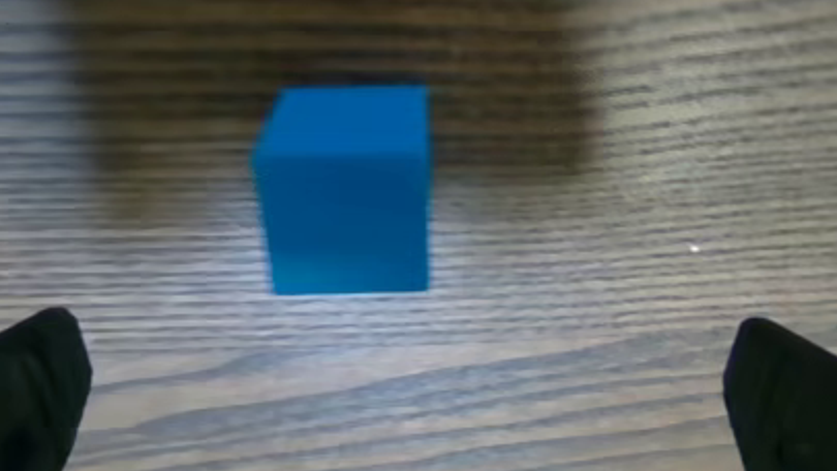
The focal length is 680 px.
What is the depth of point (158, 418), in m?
0.154
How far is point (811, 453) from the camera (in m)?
0.080
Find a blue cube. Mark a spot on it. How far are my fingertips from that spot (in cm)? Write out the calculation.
Where the fingertips would meet: pixel (403, 353), depth ≈ 9.9 cm
Blue cube: pixel (346, 186), depth ≈ 9.9 cm
Ahead = object depth − fingertip depth = 9.9 − 9.9 = 0.0 cm
Right of the fingertips ≈ -0.8 cm
Down from the fingertips ≈ -2.4 cm
Total distance = √(ahead² + right² + down²) = √(0.0² + (-0.8)² + (-2.4)²) = 2.5 cm
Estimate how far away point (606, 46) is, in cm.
11.8
